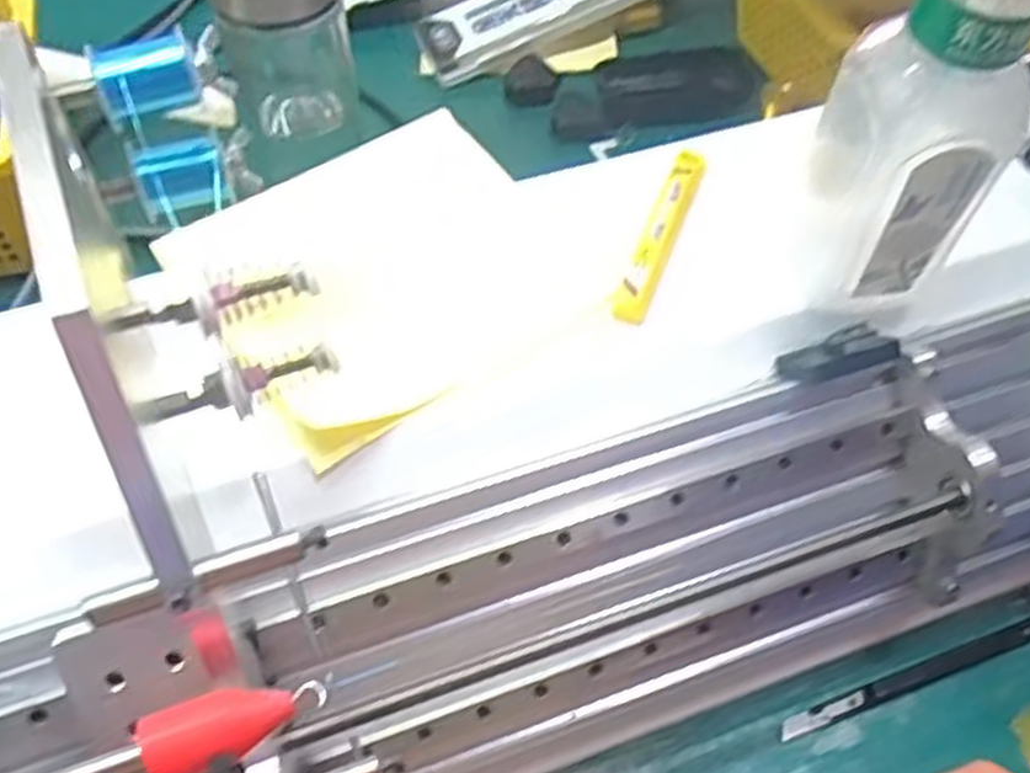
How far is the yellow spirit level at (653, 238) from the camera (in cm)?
42.0
